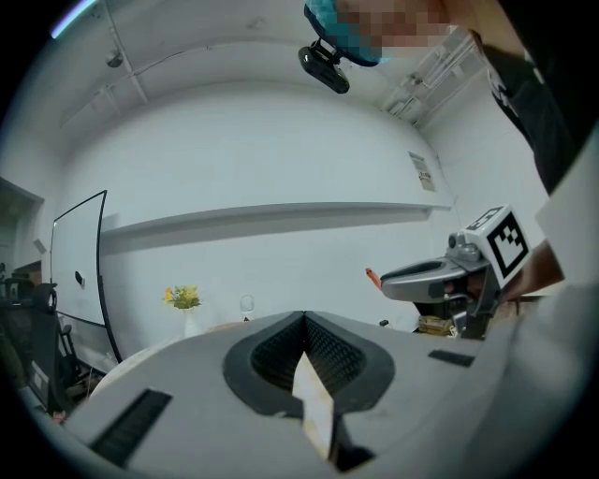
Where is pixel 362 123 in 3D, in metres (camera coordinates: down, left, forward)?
(-1.211, -0.632, 1.158)

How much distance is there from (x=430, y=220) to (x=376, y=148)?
1.099 metres

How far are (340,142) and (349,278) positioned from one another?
45.21 inches

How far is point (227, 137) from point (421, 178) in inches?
78.28

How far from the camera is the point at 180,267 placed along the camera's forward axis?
31.86 inches

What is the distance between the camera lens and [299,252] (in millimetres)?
1023

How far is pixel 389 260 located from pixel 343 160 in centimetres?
97.7

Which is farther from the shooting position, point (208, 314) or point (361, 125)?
point (361, 125)

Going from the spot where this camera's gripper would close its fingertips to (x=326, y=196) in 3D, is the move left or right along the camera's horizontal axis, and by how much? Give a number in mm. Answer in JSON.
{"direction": "right", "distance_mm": 163}

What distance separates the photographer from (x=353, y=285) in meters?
1.088

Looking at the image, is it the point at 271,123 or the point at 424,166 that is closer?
the point at 271,123

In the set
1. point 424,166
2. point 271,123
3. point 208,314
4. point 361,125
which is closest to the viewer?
point 208,314

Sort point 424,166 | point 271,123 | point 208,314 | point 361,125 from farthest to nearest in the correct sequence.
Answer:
1. point 424,166
2. point 361,125
3. point 271,123
4. point 208,314

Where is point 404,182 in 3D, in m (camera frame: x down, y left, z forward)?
(-0.565, -1.031, 1.179)

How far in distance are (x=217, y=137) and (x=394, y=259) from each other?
1.845 meters

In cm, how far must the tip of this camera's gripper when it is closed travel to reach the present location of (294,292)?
94.3

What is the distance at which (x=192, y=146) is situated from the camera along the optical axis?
2.629 feet

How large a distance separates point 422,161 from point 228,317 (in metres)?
2.579

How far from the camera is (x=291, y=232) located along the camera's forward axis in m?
1.024

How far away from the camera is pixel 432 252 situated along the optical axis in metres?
1.347

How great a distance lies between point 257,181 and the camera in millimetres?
875

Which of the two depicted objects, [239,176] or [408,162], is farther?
[408,162]

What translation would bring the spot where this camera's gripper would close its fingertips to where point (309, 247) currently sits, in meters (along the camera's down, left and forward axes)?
(0.009, -0.047, 0.931)

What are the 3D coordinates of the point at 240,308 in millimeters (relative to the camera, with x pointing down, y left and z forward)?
(481, 429, 879)

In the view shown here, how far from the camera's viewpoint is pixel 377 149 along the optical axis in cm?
115.0

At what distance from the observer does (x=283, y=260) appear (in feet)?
3.259

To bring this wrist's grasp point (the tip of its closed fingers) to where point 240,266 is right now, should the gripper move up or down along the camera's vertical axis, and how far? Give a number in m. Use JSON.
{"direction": "down", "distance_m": 0.135}
